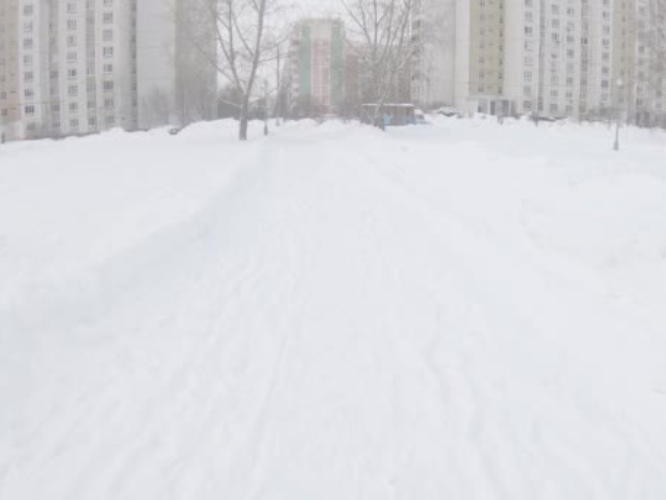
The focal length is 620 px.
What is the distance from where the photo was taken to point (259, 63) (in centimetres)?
3994

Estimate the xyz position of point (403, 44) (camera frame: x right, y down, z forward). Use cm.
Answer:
(550, -1586, 4804)

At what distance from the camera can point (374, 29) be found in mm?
43651

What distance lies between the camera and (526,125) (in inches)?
1828

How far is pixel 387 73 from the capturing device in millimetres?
45590

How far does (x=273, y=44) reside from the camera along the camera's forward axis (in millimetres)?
39409

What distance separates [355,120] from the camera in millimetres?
63159

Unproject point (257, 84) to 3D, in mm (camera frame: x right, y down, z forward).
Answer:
(-6787, -15081, 57312)

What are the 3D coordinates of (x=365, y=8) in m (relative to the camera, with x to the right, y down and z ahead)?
(2.35, -17.07, 44.03)

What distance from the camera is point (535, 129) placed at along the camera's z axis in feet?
134

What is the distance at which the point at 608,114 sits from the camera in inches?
2996

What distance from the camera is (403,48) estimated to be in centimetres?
4841
